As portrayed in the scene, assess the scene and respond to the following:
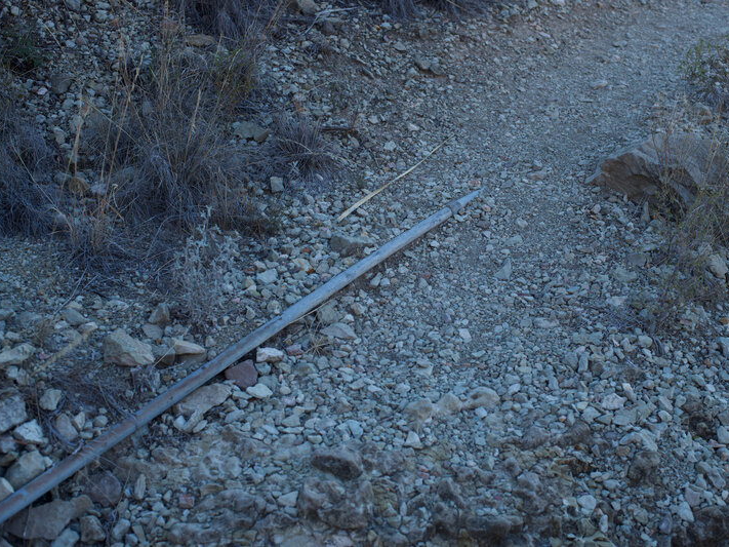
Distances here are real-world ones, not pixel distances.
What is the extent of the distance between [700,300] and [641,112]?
6.32 ft

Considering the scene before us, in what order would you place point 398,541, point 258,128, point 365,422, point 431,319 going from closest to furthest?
point 398,541
point 365,422
point 431,319
point 258,128

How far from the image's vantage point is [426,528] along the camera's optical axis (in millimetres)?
2314

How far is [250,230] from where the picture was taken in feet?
11.7

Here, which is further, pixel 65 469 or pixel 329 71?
pixel 329 71

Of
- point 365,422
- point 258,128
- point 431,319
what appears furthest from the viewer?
point 258,128

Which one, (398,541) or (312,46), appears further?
(312,46)

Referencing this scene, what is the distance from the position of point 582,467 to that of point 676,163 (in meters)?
2.07

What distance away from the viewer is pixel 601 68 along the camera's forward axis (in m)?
5.35

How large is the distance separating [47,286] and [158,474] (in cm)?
109

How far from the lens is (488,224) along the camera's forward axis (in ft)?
12.7

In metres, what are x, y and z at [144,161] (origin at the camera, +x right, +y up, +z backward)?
(-1.18, 0.60, -3.57)

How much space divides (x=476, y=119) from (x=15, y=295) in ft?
10.5

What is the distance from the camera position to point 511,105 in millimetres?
4909

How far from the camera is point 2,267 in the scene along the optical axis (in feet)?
9.97

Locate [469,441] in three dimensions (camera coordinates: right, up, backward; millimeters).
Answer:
(418, -671, -2629)

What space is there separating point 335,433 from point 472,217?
70.3 inches

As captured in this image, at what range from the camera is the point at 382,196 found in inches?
157

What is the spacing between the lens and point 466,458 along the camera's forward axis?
2.56 m

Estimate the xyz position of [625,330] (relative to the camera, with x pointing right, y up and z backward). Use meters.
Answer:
(1.26, -0.28, -3.15)

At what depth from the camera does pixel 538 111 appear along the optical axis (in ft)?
15.9

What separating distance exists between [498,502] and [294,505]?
74 centimetres

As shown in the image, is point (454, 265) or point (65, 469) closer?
point (65, 469)
